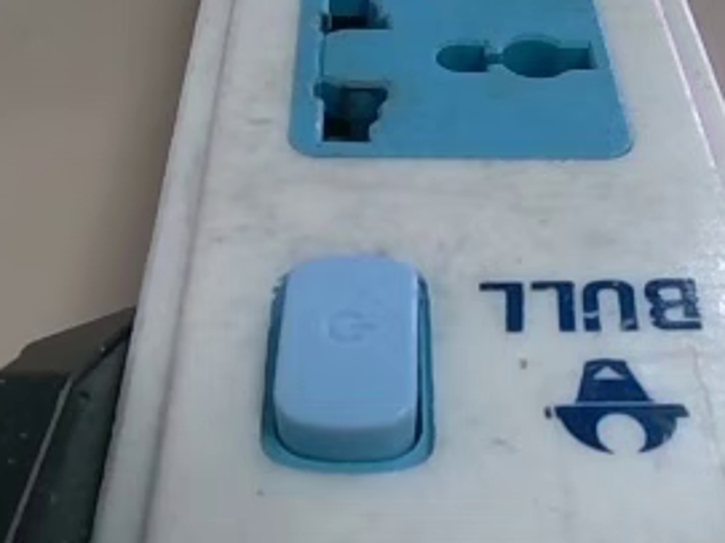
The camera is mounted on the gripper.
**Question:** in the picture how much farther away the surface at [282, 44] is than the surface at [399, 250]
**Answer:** by 2.2 centimeters

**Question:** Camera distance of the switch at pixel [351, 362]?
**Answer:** The camera is 7.9 centimeters from the switch at pixel [351, 362].

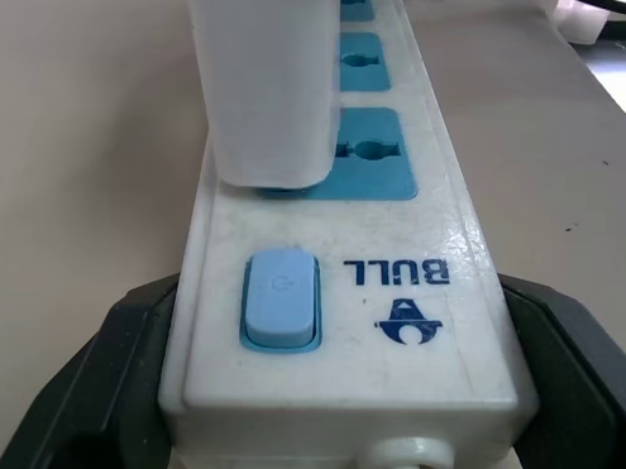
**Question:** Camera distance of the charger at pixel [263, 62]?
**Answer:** The camera is 7.9 centimeters from the charger at pixel [263, 62].

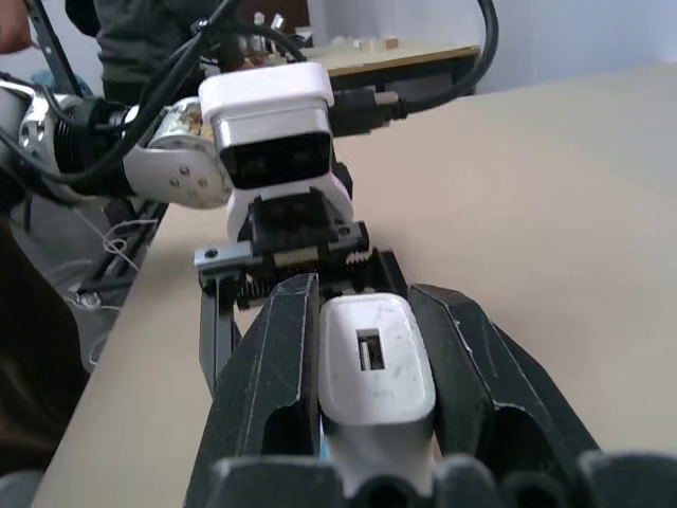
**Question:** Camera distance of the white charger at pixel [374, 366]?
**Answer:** The camera is 8.2 centimeters from the white charger at pixel [374, 366].

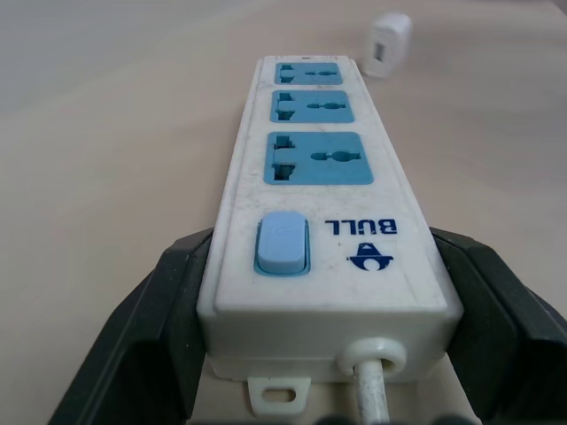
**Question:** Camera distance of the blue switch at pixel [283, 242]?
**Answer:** The camera is 7.9 centimeters from the blue switch at pixel [283, 242].

